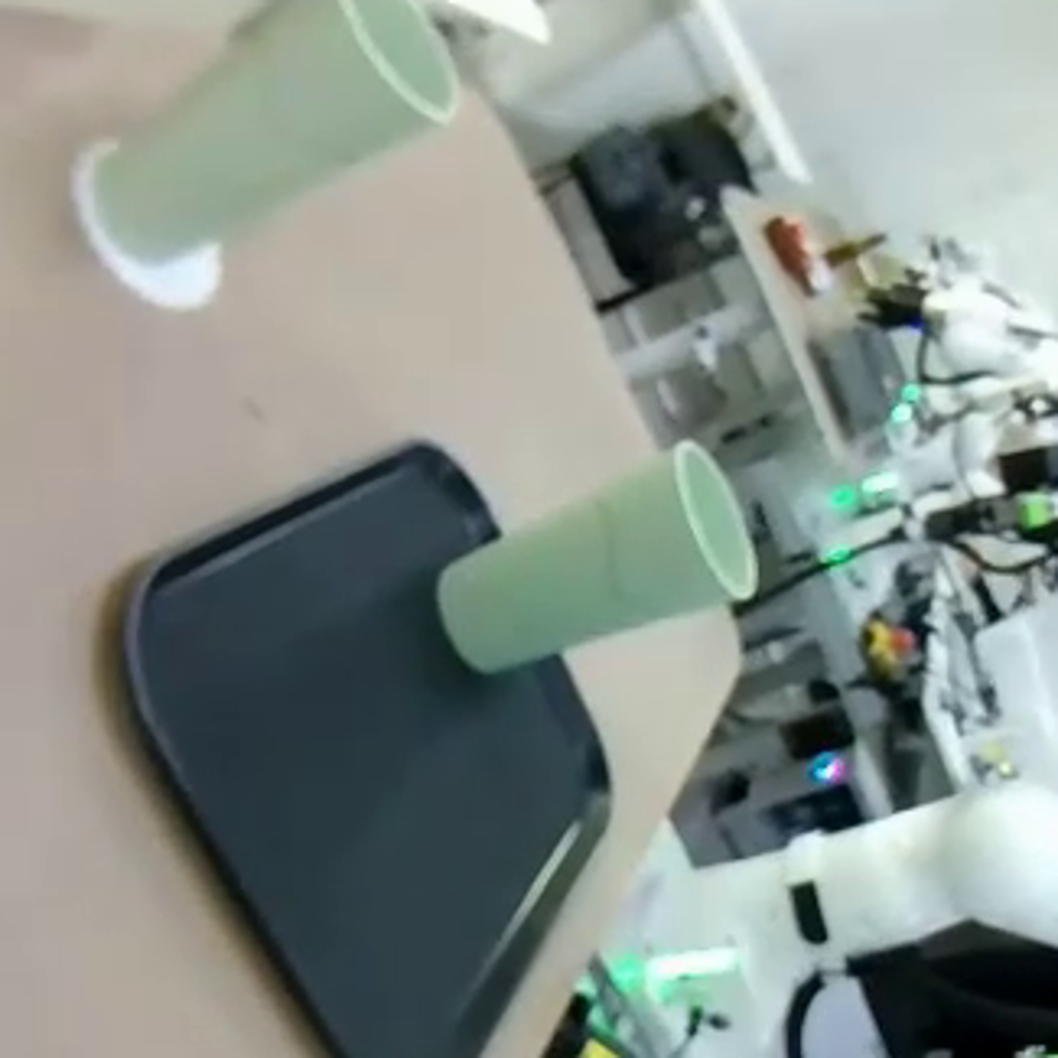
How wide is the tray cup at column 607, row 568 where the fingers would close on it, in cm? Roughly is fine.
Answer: 7 centimeters
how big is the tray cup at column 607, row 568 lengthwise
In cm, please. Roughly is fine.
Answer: 18 centimeters
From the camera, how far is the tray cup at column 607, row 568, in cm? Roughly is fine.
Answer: 60 centimeters
